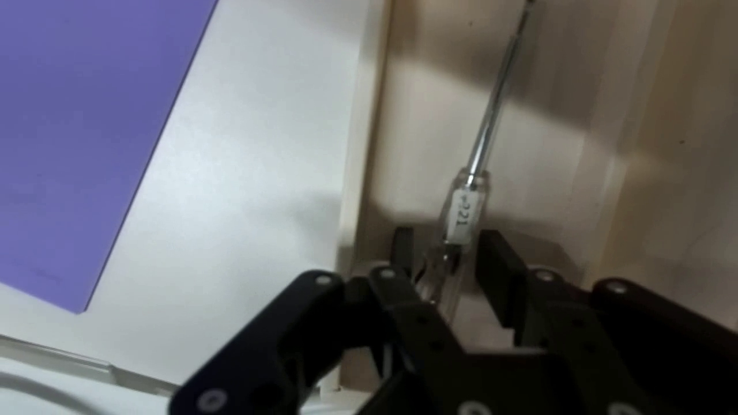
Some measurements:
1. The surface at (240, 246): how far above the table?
It's 0.0 cm up.
